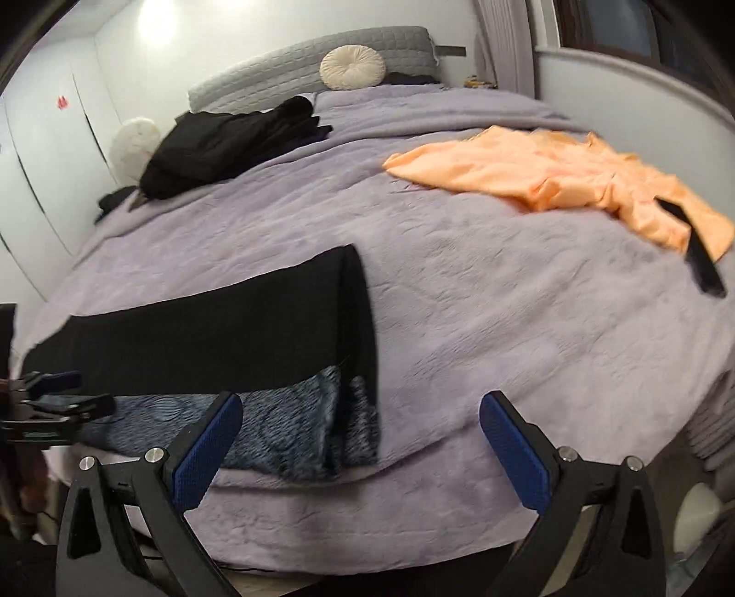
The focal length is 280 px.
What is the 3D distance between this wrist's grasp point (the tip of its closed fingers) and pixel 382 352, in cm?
4.0

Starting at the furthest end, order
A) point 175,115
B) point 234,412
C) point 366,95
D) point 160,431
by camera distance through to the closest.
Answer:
point 175,115 → point 366,95 → point 160,431 → point 234,412

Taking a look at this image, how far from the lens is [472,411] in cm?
13.3

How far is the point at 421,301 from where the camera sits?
0.592 feet

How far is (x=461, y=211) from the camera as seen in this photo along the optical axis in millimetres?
233

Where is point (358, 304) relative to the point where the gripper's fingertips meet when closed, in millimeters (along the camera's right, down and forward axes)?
(-2, -40, 47)

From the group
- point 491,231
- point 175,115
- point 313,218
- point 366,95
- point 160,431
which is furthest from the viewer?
point 175,115

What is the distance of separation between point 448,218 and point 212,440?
23.3 centimetres

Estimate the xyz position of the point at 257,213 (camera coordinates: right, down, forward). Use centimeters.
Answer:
(-14.7, -14.0, 37.1)

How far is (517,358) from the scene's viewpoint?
0.143 meters

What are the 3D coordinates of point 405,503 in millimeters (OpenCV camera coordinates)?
(23, 97, 116)

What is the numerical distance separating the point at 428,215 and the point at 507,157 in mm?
166

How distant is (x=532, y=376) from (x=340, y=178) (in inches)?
13.38

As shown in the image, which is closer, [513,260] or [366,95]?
[513,260]

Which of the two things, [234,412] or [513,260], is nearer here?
[234,412]

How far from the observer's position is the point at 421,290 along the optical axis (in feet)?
0.612

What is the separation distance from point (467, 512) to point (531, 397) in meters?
0.071

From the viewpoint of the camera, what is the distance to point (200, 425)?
0.081 metres

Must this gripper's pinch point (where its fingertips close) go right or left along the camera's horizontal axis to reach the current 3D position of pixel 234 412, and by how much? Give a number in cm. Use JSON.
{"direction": "left", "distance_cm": 5.2}

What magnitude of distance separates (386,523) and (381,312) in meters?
0.128

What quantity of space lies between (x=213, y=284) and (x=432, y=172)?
27.3 centimetres

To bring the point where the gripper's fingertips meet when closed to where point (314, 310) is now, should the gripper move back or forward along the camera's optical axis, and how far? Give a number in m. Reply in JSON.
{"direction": "forward", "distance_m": 0.042}

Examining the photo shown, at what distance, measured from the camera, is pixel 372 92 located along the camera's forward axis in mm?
1126

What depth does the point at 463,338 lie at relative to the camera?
159 mm

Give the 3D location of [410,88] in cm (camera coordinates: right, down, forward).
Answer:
(26.5, -114.7, 110.7)

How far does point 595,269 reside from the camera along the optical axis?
0.527ft

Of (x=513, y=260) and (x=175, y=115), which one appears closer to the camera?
(x=513, y=260)
